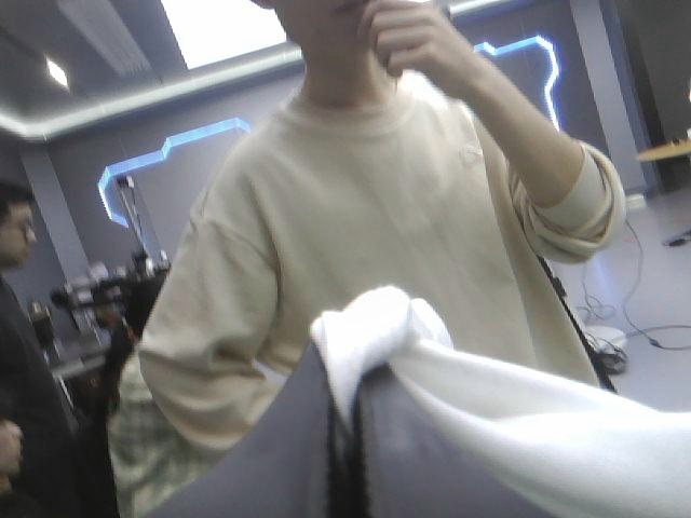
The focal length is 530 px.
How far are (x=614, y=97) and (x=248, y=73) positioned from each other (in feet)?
11.030

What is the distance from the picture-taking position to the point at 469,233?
608 millimetres

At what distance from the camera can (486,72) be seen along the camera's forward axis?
51.1cm

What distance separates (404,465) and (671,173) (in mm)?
5722

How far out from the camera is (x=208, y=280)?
54.0 centimetres

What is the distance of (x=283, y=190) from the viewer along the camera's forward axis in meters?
0.567

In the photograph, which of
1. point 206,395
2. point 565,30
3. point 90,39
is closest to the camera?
point 206,395

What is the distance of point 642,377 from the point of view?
226.9cm

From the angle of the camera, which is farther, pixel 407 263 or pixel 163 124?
pixel 163 124

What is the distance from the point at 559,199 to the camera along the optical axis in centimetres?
54.9

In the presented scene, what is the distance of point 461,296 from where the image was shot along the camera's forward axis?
0.590 meters

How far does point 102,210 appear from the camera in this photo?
16.696 feet

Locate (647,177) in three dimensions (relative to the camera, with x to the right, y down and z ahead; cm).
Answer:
(279.7, -50.3, 493.0)

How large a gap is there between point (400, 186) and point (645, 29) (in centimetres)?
518.3

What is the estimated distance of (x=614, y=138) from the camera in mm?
4947

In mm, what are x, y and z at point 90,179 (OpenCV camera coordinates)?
(-2372, -500, 5088)

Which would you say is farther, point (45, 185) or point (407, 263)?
point (45, 185)

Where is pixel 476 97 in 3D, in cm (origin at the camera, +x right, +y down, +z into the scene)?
(13.0, -12.9, 51.2)

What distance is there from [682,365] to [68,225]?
491.5cm

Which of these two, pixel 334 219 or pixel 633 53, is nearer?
pixel 334 219

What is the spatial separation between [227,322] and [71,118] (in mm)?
5282

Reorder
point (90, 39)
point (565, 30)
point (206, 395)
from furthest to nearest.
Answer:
1. point (565, 30)
2. point (90, 39)
3. point (206, 395)

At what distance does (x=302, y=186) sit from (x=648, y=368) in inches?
90.59
